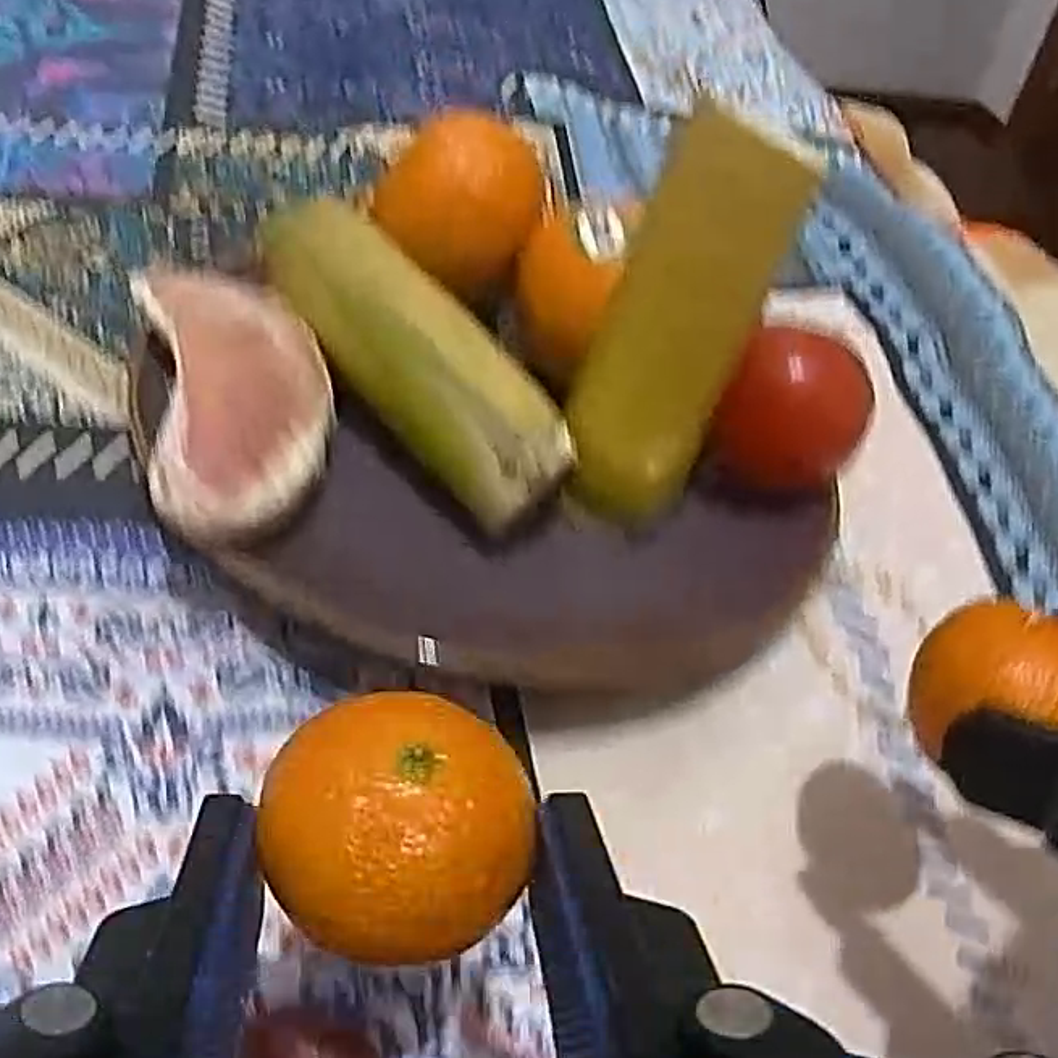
1. Sorting detections by x ascending, would the red tomato at (798, 401) come before or after an object sitting exactly at the image centre?
after
2. Is the list [the red tomato at (798, 401), the orange at (394, 816)] already sorted by image x from smallest to largest, with x growing rightward?
no
3. With pixel x increasing to the right, is the image centre's x minus the pomelo wedge at (251, 415)'s x-coordinate positive or negative?
positive
